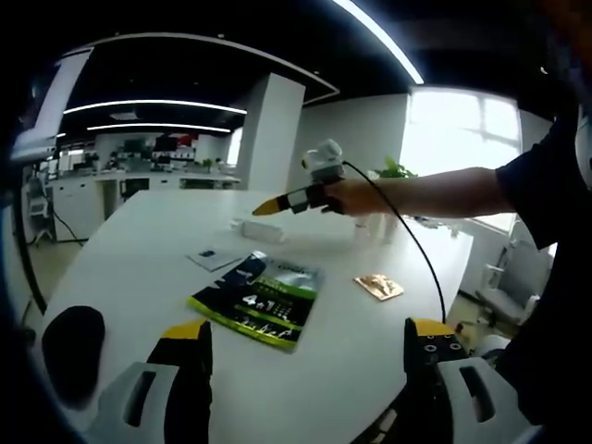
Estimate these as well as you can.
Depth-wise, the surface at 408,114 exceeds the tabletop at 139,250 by 1.844m.
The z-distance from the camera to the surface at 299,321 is 0.173m.
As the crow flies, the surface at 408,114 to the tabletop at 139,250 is 3.014m.
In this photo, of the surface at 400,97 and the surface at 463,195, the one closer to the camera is the surface at 463,195.
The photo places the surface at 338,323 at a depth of 0.184m.
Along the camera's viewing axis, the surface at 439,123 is 1.781m out.
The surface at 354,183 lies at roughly 0.329m from the camera.
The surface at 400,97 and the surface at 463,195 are 2.891m apart.
